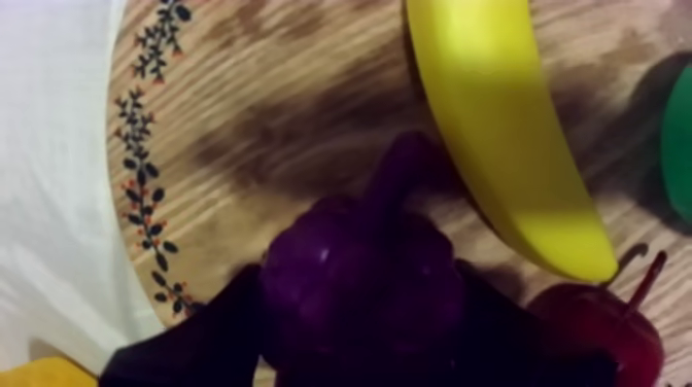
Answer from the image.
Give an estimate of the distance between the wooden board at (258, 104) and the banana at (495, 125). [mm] ~88 mm
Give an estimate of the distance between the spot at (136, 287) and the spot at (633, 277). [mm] ~241 mm
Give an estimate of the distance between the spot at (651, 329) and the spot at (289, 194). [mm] ~144 mm
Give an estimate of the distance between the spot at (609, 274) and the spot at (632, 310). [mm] ~18 mm
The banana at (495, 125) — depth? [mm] ~91 mm
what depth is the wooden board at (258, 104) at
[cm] ~14.3 cm
